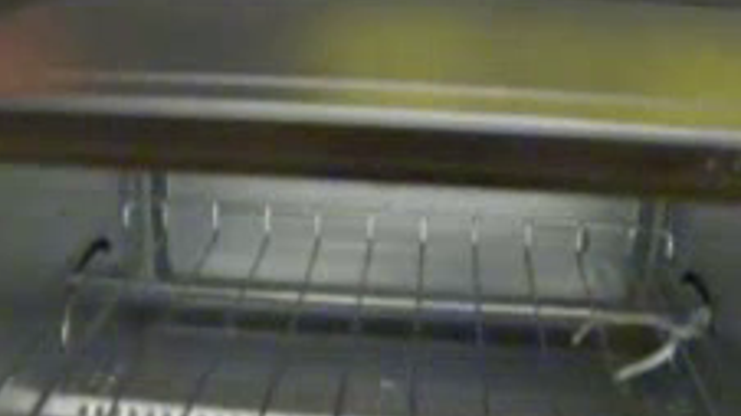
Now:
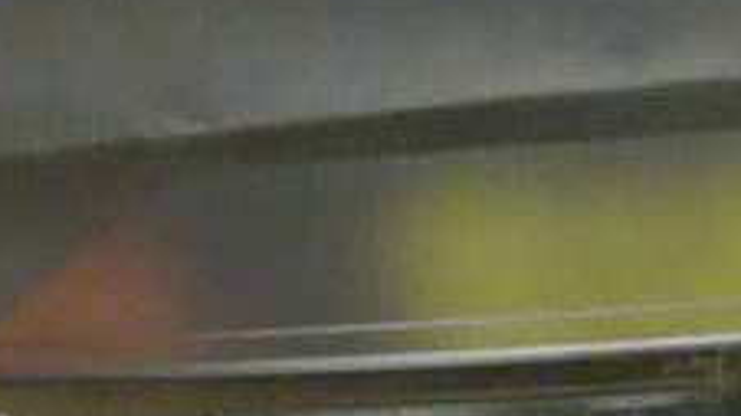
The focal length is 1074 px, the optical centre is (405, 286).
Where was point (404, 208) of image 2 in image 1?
[364, 15]
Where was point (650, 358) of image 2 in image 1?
[684, 150]
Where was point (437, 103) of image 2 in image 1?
out of view
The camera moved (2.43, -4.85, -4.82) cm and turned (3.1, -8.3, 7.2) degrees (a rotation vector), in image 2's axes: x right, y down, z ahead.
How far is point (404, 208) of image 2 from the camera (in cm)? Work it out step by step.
Match in image 1: (364, 15)
Lens distortion: too large to triangulate
Depth by eye: about 37.8 cm
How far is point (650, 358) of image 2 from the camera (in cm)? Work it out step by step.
Match in image 1: (684, 150)
Lens distortion: too large to triangulate
Depth by eye: about 25.1 cm
